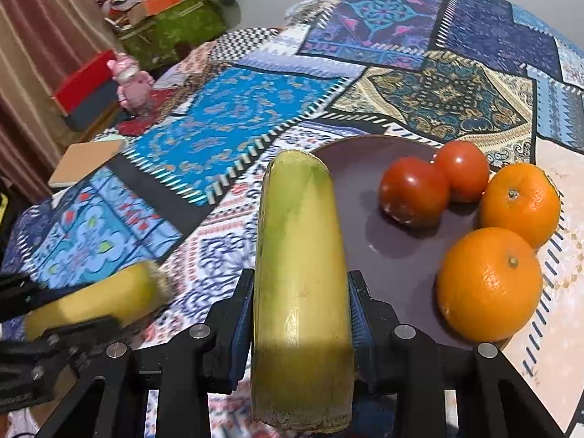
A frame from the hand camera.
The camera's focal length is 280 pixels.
> Which direction, right or left, gets the brown plate at (399, 263) over to the yellow-green long fruit at (303, 366)?
Left
> Is a finger opening of 60 mm too small for the yellow-green long fruit at (303, 366)? True or false?
False
> If the brown plate at (399, 263) is the reference, is the yellow-green long fruit at (303, 366) farther from the camera or closer?
Closer
> With respect to the image's vertical axis, is the yellow-green long fruit at (303, 366) displaced down or up from the brown plate at (399, 263)?
Down
